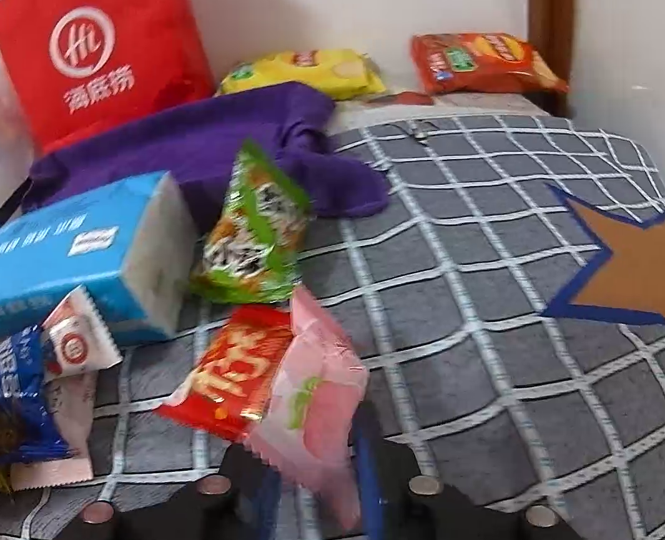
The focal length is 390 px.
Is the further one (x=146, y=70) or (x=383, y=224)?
(x=146, y=70)

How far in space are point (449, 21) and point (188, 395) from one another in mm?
550

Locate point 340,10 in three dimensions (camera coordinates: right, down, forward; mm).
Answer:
(14, -343, 425)

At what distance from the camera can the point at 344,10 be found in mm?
425

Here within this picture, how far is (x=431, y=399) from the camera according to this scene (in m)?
0.143

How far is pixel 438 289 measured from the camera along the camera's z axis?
0.182m

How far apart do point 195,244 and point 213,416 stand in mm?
134

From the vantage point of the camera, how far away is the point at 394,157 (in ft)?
0.911

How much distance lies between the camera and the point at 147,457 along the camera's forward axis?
0.135 meters

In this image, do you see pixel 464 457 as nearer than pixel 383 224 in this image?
Yes

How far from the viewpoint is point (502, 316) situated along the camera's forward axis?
0.542 ft

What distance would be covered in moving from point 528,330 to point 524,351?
0.012 m

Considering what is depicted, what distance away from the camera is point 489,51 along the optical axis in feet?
1.313

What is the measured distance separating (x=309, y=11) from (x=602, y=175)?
0.393 metres

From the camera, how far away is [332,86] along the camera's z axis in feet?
1.266

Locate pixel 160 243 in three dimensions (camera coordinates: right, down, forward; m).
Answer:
(-0.086, -0.015, 0.181)

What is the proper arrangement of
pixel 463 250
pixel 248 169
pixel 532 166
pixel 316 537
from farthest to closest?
pixel 532 166, pixel 463 250, pixel 248 169, pixel 316 537

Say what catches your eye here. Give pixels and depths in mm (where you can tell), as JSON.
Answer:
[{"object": "green packet", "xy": [256, 239], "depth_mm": 175}, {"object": "blue box", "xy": [75, 270], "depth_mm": 147}, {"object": "grey checked cover", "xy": [438, 239], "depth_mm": 207}, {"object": "red packet", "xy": [238, 370], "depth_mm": 139}, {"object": "purple cloth", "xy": [213, 145], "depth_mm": 337}, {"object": "pink packet", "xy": [319, 407]}]
